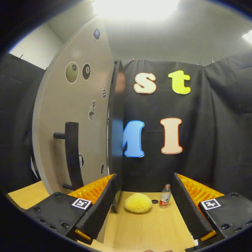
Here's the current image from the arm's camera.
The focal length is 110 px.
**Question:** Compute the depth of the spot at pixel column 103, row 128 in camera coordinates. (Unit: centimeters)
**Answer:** 41.0 cm

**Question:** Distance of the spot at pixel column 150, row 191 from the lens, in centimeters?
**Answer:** 71.5 cm

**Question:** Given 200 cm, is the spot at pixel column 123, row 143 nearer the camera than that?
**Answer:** Yes

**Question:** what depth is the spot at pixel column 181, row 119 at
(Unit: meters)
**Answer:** 0.713 m

